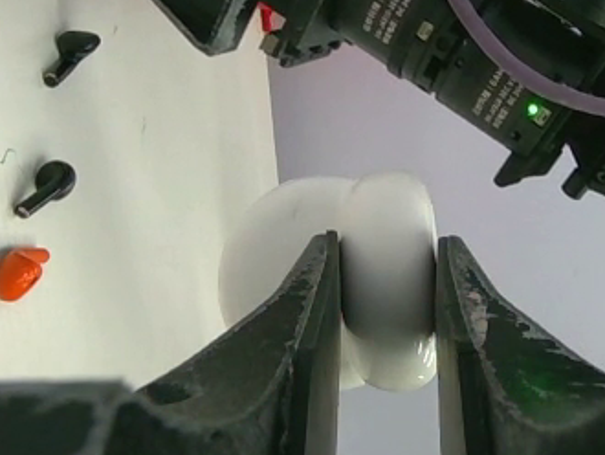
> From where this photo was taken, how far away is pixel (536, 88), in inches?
~10.0 inches
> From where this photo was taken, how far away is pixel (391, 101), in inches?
~31.5 inches
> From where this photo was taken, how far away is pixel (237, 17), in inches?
~11.3 inches
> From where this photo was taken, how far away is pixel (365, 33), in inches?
~11.5 inches
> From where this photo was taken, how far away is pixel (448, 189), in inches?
~32.1 inches
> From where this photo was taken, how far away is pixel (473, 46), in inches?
~10.6 inches
